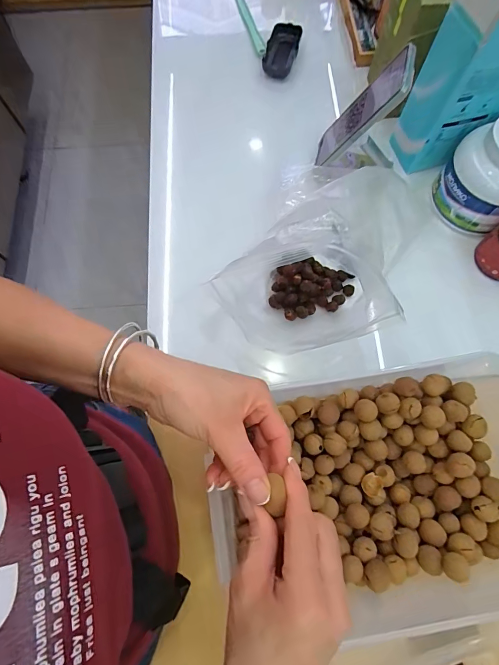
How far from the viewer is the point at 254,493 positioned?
227 mm

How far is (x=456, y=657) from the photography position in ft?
1.000

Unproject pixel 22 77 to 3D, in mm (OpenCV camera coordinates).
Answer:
(-819, -919, 1278)

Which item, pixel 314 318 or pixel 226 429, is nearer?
pixel 226 429

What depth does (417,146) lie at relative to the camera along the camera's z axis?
0.503m

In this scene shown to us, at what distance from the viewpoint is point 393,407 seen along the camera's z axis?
0.381 meters

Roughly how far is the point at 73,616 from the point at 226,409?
5.14 inches

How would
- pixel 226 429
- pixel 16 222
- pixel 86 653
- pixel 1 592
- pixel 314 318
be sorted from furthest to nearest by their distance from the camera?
pixel 16 222, pixel 314 318, pixel 226 429, pixel 86 653, pixel 1 592

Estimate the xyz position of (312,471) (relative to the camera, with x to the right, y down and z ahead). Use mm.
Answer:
(70, 156, 397)

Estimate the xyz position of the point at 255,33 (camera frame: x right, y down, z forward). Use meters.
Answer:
(0.015, -0.735, 0.870)

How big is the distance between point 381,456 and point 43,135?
6.062ft

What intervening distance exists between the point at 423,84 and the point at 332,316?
32.6 centimetres

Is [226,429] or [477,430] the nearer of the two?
[226,429]

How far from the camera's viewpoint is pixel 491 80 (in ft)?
1.381

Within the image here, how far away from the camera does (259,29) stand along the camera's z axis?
2.782 ft

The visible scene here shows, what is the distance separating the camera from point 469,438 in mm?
378

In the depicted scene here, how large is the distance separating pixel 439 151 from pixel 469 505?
0.468 metres

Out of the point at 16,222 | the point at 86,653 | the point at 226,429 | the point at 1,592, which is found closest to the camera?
the point at 1,592

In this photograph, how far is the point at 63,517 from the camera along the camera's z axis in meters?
0.172

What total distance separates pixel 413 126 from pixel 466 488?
469mm

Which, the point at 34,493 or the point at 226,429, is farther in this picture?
the point at 226,429

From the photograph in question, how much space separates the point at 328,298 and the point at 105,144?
1.543m

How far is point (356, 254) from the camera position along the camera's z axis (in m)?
0.483
